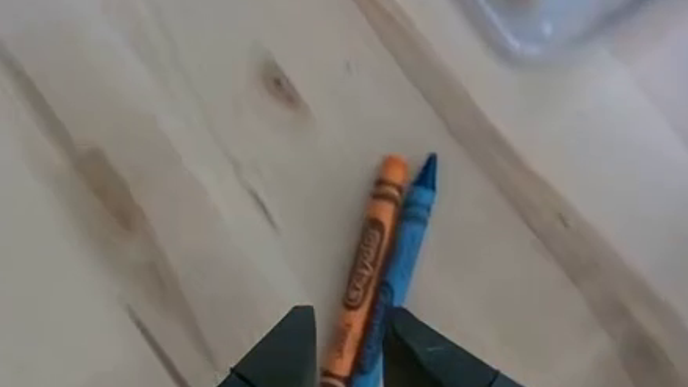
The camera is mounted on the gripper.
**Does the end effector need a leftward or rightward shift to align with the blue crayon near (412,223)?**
right

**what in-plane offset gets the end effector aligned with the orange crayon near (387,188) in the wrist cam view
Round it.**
right by 1 cm, then up by 2 cm

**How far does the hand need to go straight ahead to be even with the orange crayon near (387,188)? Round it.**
6 cm

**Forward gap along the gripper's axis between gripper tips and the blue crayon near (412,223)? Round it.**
5 cm

